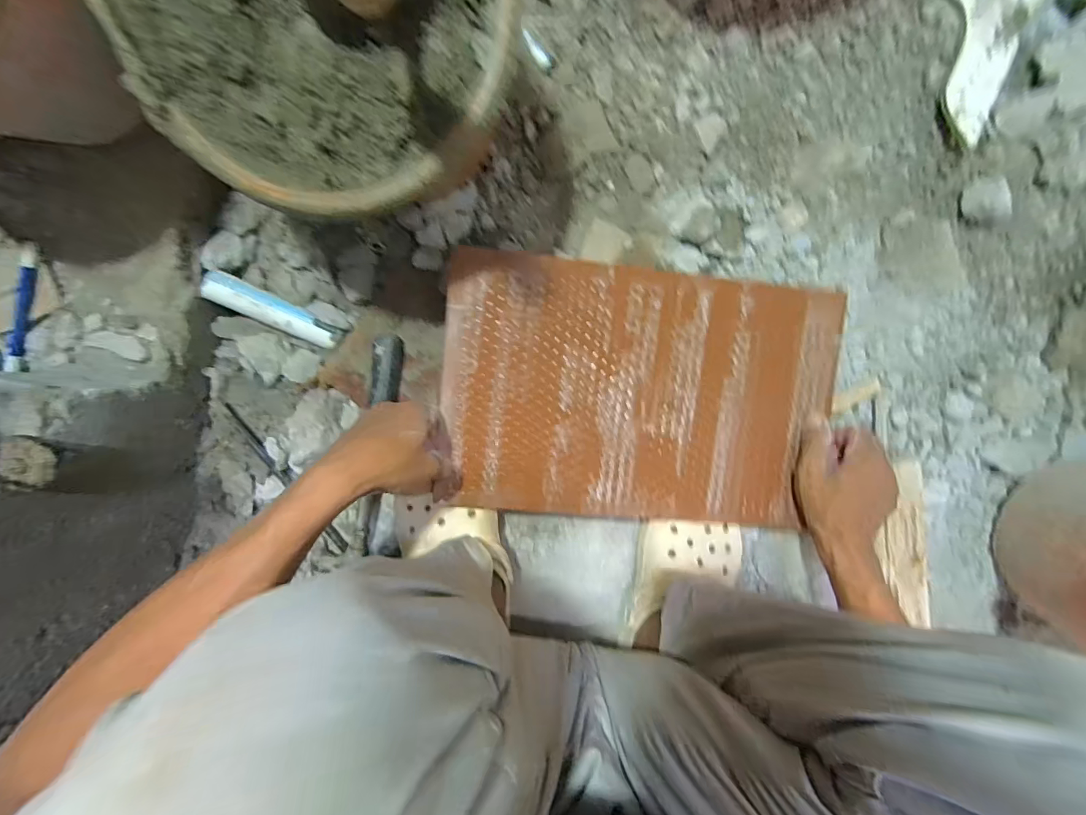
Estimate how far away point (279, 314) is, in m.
0.492
